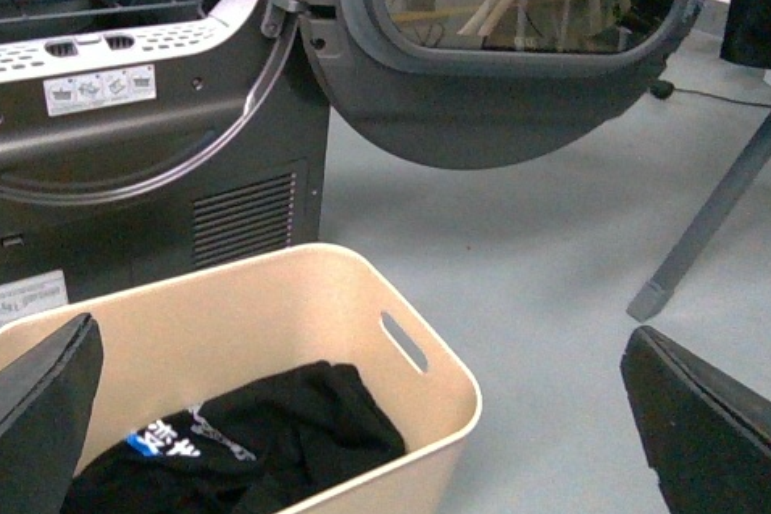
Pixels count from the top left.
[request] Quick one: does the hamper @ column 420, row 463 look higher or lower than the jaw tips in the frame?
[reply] Lower.
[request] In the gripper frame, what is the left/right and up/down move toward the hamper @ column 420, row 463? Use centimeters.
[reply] 7 cm to the right, 30 cm down.
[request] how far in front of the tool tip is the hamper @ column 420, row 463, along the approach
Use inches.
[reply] Approximately 9 in.
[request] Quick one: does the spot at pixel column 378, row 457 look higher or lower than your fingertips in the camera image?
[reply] Lower.
